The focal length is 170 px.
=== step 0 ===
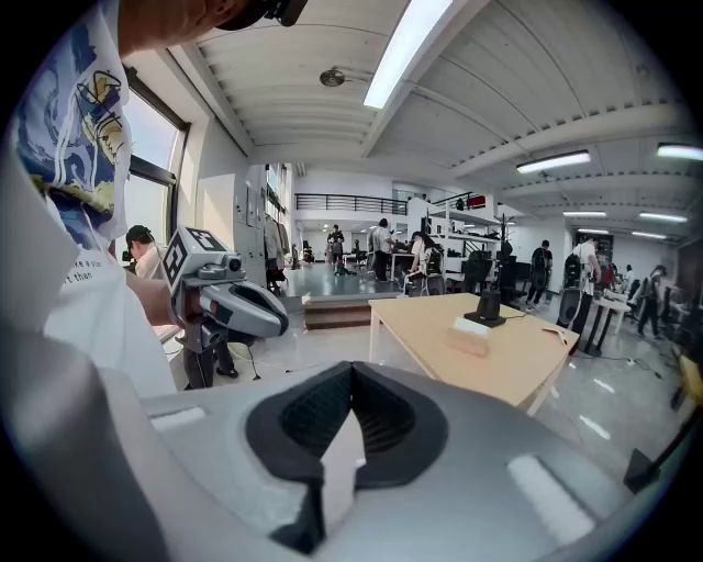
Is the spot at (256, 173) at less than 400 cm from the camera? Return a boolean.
true
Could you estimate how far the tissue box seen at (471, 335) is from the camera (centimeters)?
51.8 cm
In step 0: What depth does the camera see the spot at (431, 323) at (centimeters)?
80.7 cm
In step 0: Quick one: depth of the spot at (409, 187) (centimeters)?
533.3 cm
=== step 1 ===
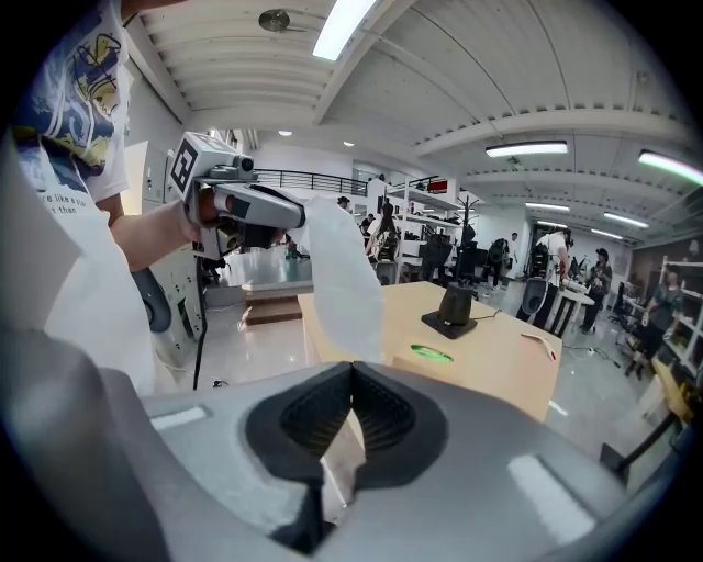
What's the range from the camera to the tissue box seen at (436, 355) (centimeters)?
34.9 cm
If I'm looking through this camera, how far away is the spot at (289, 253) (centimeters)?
421.0 cm
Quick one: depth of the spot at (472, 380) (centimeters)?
35.9 cm
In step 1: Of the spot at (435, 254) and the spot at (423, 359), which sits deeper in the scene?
the spot at (435, 254)
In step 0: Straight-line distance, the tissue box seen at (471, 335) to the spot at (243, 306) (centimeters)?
68.4 cm
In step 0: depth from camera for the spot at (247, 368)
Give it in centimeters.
134.7 cm
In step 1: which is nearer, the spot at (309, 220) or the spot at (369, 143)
the spot at (309, 220)
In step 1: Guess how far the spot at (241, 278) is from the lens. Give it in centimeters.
258.0 cm
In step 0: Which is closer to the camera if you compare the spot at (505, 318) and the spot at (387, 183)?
the spot at (505, 318)
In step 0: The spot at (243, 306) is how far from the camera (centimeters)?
15.7 cm
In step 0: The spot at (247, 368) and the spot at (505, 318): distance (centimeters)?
208.8 cm
